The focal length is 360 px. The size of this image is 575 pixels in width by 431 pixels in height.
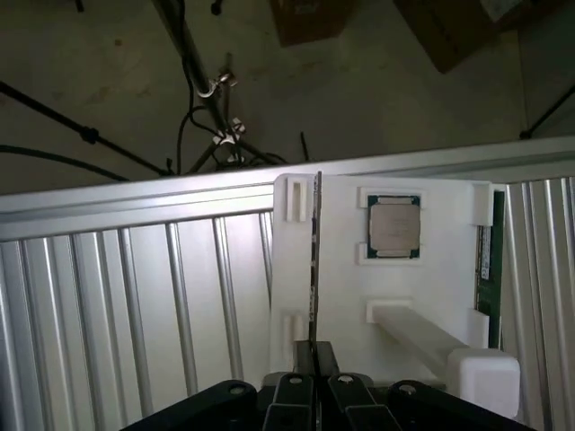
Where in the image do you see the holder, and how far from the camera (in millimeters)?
(341, 306), 297 millimeters

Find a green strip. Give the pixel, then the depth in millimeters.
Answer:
(485, 260), 296 millimeters

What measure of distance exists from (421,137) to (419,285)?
0.999 m

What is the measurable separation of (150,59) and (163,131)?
9.32 inches

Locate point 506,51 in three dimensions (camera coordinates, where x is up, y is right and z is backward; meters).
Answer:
(0.587, 0.766, -1.219)

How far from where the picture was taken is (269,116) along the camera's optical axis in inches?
44.95

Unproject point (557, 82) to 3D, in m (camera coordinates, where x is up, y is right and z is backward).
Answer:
(0.426, 0.838, -1.083)

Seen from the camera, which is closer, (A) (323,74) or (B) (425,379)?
(B) (425,379)

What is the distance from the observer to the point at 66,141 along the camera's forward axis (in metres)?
1.095

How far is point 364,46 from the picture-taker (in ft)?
3.873

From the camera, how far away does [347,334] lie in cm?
29.7

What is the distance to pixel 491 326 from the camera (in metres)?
0.287

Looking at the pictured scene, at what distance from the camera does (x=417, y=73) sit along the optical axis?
46.94 inches

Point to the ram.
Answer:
(314, 260)

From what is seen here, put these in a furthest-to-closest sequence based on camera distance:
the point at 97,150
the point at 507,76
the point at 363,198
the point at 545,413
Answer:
the point at 507,76 → the point at 97,150 → the point at 545,413 → the point at 363,198

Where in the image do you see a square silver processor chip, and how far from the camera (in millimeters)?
(394, 225), 288 millimeters

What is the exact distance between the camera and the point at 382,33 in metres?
1.188

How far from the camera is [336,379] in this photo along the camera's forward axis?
0.359 feet

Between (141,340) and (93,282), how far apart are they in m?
0.063

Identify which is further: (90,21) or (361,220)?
(90,21)

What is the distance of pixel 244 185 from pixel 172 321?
13.1cm
